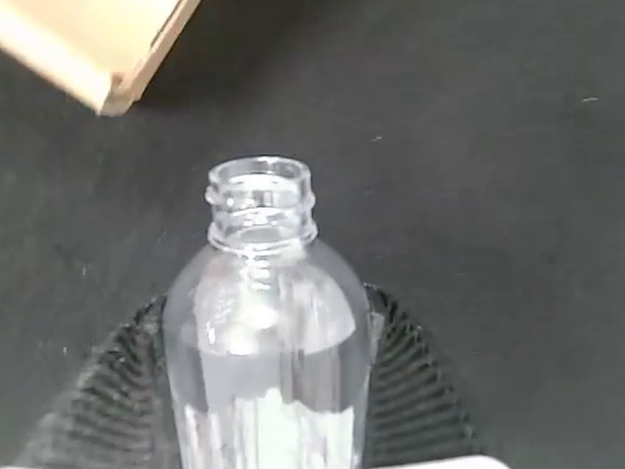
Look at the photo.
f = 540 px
the spot at [616, 194] range from camera ... 8.3 inches
the spot at [52, 446] camera depth ... 3.3 inches
viewer distance to the spot at [91, 178] ... 6.7 inches
estimated depth of the spot at [66, 136] ... 6.6 inches
viewer distance to the spot at [176, 79] ... 6.7 inches
the spot at [223, 95] camera depth ... 6.8 inches
the spot at [7, 86] distance to camera ... 6.4 inches
